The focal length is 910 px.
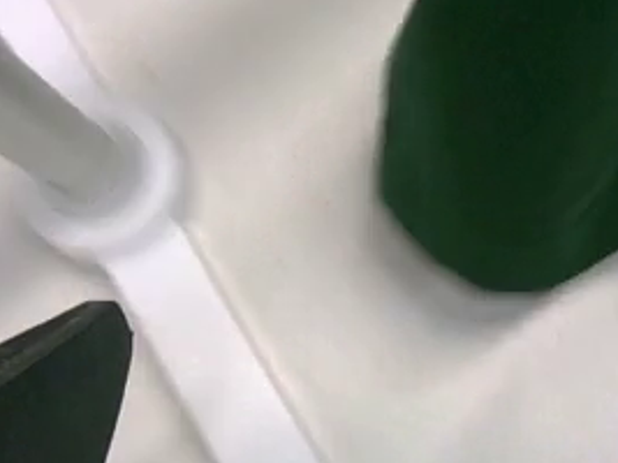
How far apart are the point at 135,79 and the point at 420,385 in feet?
0.51

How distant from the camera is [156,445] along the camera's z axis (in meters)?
0.33

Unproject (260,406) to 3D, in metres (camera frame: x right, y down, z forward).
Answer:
(-0.015, 0.059, 0.309)

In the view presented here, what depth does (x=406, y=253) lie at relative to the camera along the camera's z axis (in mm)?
329

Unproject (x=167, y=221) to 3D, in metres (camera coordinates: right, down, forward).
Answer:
(-0.047, -0.004, 0.319)

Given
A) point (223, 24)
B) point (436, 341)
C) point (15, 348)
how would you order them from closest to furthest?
point (15, 348), point (436, 341), point (223, 24)

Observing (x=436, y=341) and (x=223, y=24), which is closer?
(x=436, y=341)

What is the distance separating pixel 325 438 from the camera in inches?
12.72

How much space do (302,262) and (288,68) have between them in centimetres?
7.4

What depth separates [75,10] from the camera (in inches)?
14.12

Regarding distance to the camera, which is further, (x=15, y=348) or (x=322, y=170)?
(x=322, y=170)

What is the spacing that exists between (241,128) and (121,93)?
0.157 ft

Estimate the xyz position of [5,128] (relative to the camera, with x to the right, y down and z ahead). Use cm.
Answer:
(-7.4, -2.6, 23.4)

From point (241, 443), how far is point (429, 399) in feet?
0.22

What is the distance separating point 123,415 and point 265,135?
0.370 ft

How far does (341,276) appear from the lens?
331mm

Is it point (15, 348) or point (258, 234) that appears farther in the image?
point (258, 234)

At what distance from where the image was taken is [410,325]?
325 millimetres

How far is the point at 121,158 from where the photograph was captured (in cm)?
30.6

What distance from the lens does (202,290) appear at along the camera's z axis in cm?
31.7

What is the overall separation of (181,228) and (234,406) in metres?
0.06

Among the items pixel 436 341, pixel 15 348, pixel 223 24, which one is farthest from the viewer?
pixel 223 24

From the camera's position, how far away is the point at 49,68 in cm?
33.7
